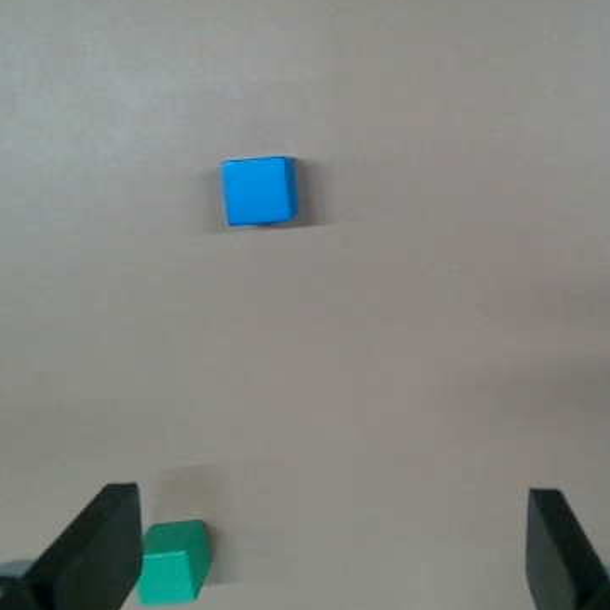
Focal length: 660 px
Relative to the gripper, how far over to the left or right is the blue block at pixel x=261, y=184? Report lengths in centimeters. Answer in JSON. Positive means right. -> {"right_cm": -7.9}
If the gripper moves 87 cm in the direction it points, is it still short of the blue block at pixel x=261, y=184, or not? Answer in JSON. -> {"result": false}
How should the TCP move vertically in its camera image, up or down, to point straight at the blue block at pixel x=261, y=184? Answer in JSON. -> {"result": "up"}
